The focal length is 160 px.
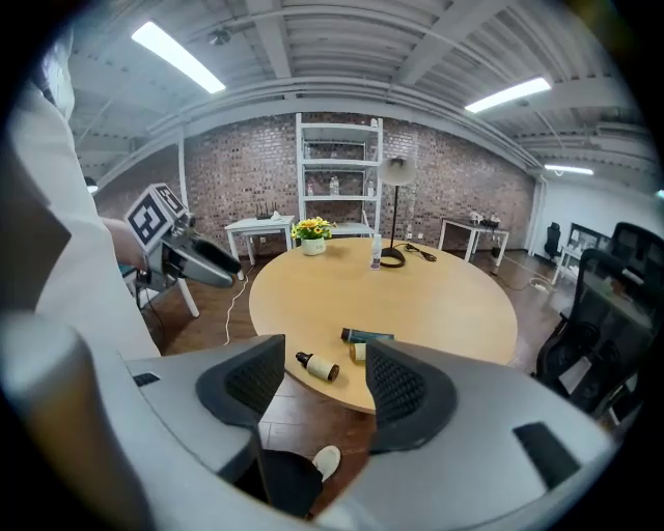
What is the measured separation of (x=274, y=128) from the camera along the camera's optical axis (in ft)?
6.443

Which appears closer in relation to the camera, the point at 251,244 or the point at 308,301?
the point at 308,301

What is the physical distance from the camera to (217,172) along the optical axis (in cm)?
214.1

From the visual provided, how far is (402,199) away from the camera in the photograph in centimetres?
248.9

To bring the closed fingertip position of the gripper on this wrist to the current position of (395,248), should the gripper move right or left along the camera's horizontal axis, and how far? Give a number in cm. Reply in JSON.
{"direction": "right", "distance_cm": 39.9}

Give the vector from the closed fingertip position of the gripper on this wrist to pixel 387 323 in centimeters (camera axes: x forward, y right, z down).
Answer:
(24.8, 15.1, 10.3)

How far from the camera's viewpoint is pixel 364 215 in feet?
7.983

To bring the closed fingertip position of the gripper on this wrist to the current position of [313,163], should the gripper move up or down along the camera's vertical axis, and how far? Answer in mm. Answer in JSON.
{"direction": "up", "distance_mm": 1164}

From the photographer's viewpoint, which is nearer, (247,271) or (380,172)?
(380,172)

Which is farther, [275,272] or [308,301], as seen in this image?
[275,272]

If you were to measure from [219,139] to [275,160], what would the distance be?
44.09 inches

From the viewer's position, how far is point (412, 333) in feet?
1.034

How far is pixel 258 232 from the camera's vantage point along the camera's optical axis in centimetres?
184.8

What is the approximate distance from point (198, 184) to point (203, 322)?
7.955 ft

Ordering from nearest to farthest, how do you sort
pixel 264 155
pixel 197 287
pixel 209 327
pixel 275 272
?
pixel 275 272
pixel 209 327
pixel 197 287
pixel 264 155

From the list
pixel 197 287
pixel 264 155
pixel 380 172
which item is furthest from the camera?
pixel 264 155

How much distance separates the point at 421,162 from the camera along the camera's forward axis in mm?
2254

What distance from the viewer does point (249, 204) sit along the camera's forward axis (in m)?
2.409

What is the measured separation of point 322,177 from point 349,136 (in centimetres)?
73.8

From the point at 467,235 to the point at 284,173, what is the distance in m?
3.909

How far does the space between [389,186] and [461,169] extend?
1.684 metres

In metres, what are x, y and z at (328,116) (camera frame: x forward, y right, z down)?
(1.957, -0.002, -2.247)

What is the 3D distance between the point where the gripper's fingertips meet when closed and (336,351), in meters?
0.227

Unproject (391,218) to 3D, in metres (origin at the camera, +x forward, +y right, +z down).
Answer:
(2.603, 1.113, -0.724)

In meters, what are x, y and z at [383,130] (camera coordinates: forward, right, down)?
(2.049, 0.895, -2.110)

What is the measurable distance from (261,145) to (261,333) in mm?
2781

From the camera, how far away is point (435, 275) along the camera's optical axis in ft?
1.833
